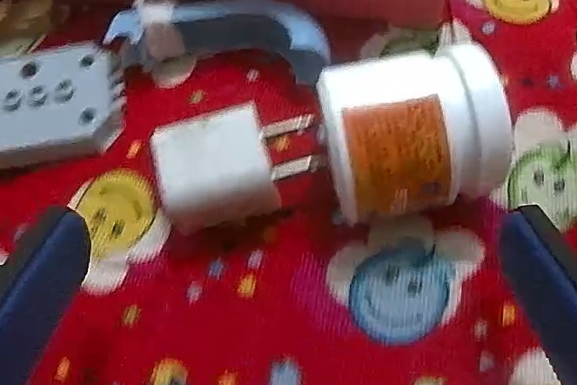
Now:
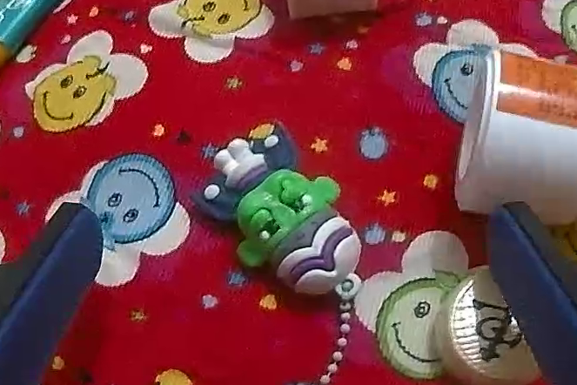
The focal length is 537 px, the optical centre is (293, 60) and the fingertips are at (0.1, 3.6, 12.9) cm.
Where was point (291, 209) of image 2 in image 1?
out of view
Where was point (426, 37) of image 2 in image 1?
[342, 239]
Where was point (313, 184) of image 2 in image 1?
out of view
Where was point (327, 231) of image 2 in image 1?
out of view
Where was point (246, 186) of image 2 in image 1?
out of view
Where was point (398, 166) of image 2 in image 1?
out of view
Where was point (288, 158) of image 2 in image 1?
out of view
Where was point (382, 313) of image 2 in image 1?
out of view
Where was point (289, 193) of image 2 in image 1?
out of view
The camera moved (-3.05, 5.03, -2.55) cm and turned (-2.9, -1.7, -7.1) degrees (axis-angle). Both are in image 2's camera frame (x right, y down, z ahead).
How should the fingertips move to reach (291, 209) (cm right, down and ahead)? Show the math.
Match in image 1: out of view, so can't triangulate
Depth ≈ 12.2 cm
Right of the camera = (x - centre x) · depth / focal length = (291 - 293) · 12.2 / 537 = 0.0 cm
Down from the camera = (y - centre y) · depth / focal length = (209 - 60) · 12.2 / 537 = 3.4 cm
From the fingertips = (right, down, depth) - fingertips = (0.0, 3.4, 12.2) - (0.1, 3.6, 12.9) = (-0.1, -0.2, -0.7) cm
Between the fingers? yes
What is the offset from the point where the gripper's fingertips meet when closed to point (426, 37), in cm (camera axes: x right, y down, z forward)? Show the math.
Match in image 1: (342, 239)
Lens distortion: small
Corrected for the turn = (342, 239) rotated by (2.9, 1.7, 7.1) degrees = (337, 215)
Parallax in y = 215 - 37 = 178 px
Pixels from centre = 215 - 60 = 155 px
Depth = (focal length · move down - pixels from centre · move ahead) / parallax = (537 · 5.03 - 155 · (-2.55)) / 178 = (2701.11 - (-395.25)) / 178 = 3096.36 / 178 = 17.4 cm
Right of the camera = (x - centre x) · depth / focal length = (426 - 293) · 17.4 / 537 = 4.3 cm
Down from the camera = (y - centre y) · depth / focal length = (37 - 60) · 17.4 / 537 = -0.7 cm
From the fingertips = (right, down, depth) - fingertips = (4.3, -0.7, 17.4) - (0.1, 3.6, 12.9) = (4.2, -4.3, 4.5) cm
Between the fingers? no
